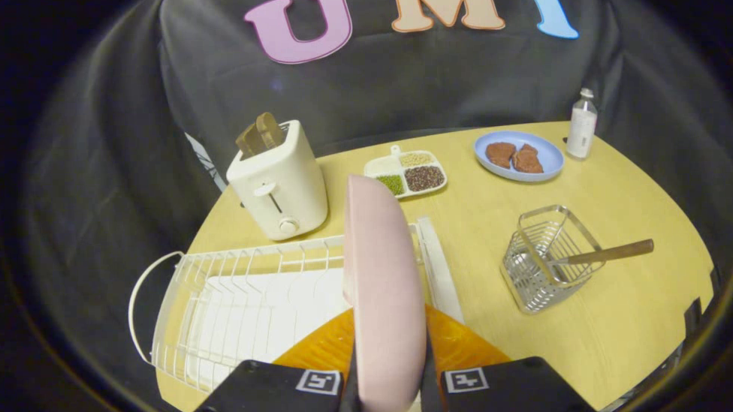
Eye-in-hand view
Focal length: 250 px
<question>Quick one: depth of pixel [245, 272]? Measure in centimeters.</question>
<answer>approximately 39.5 centimeters</answer>
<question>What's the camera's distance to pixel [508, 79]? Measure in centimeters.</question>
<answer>approximately 60.5 centimeters</answer>
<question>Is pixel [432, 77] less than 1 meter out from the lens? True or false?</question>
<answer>true</answer>
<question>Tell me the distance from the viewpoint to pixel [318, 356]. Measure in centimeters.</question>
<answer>approximately 7.9 centimeters</answer>
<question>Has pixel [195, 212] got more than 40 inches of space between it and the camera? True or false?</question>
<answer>false</answer>
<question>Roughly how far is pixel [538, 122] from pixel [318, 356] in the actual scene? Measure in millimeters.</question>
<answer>approximately 973 millimeters</answer>
